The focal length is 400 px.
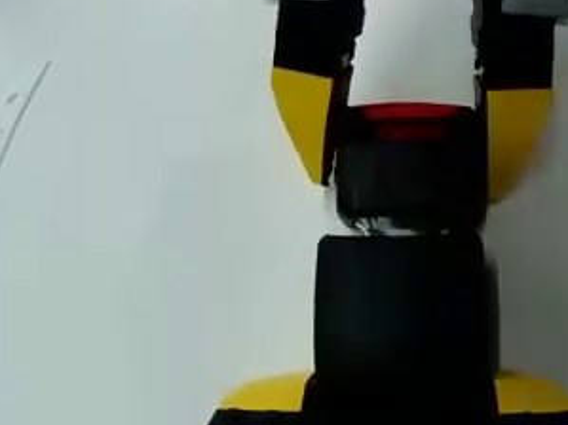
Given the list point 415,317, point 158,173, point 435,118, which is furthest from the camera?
point 158,173

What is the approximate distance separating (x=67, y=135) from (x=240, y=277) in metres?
0.163

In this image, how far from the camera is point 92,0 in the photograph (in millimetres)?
315

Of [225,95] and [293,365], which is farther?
[225,95]

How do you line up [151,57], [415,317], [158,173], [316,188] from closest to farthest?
[415,317], [316,188], [158,173], [151,57]

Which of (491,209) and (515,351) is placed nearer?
(515,351)

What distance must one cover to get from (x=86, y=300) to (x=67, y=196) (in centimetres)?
6.5

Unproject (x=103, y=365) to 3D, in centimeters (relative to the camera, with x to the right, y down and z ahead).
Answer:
(-8.7, 6.9, 16.3)

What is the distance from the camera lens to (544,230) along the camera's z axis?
0.124 m

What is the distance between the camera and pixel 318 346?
0.108 m

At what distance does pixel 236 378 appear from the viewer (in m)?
0.142

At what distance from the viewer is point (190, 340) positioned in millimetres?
154

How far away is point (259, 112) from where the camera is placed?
0.611 feet

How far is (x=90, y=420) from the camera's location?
15.5cm

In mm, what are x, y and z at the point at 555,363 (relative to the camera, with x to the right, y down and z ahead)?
(87, 55, 107)

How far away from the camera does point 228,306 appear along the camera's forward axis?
0.154 meters

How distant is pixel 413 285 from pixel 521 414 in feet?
0.149

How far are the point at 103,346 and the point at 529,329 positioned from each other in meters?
0.176

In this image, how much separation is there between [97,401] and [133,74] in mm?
184

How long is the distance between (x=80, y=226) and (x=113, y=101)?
3.16 inches

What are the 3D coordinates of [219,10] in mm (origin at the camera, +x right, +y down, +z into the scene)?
(-48, -126, 233)

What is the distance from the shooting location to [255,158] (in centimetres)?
17.6

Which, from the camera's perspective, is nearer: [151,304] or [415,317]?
[415,317]
